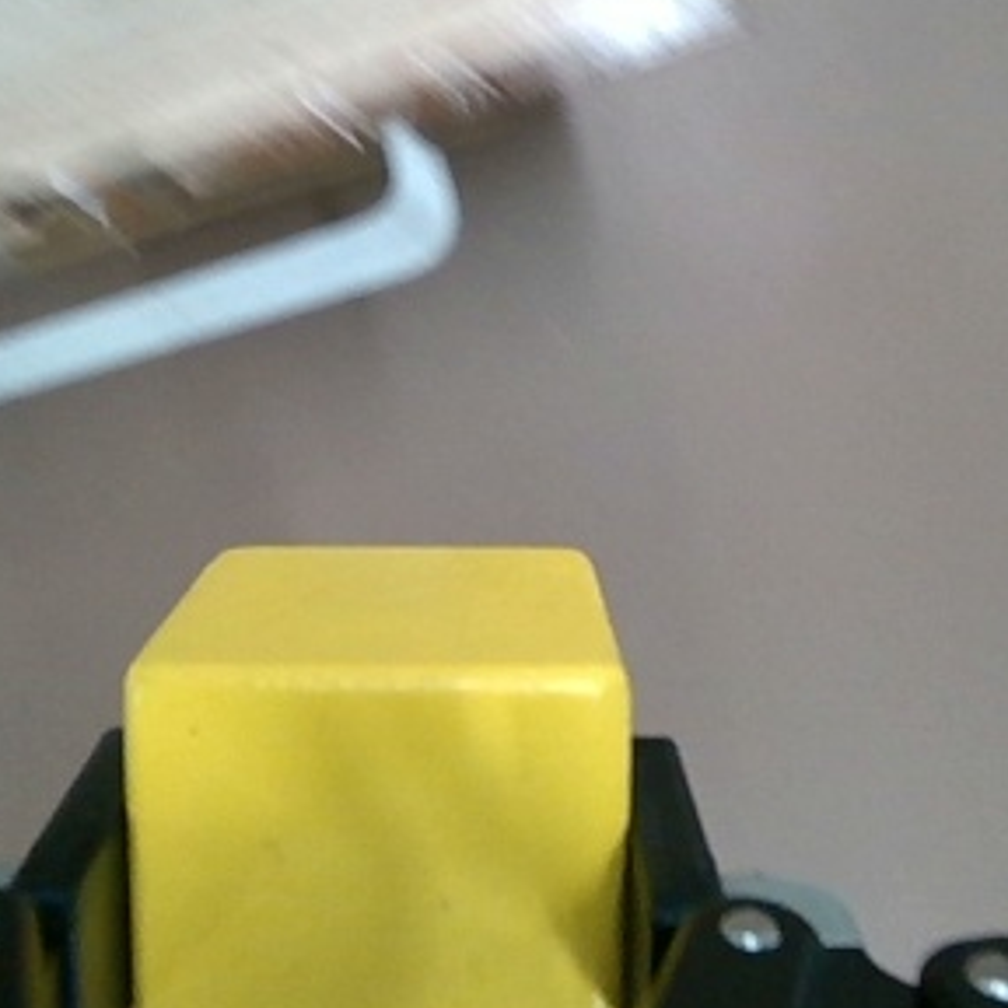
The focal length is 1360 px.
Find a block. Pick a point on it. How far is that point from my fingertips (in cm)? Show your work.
Where the fingertips would meet: pixel (399, 810), depth ≈ 16.4 cm
Block: pixel (376, 733), depth ≈ 13.3 cm
Ahead = object depth − fingertip depth = 13.3 − 16.4 = -3.1 cm
Right of the fingertips ≈ 0.0 cm
Down from the fingertips ≈ -1.9 cm
Total distance = √(ahead² + right² + down²) = √((-3.1)² + 0.0² + (-1.9)²) = 3.6 cm
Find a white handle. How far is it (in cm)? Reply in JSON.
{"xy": [397, 239], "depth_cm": 34.9}
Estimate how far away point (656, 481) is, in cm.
53.0
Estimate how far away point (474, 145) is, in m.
0.519
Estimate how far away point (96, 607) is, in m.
0.519
